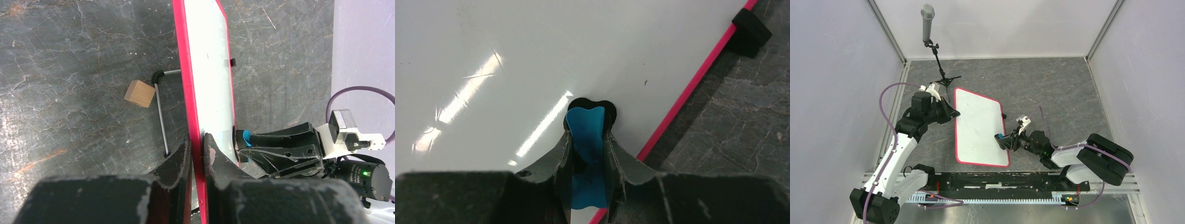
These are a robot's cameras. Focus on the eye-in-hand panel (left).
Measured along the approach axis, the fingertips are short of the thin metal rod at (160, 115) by 12.7 centimetres.
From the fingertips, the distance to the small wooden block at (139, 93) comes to 16.0 centimetres.
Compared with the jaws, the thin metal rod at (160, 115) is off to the left.
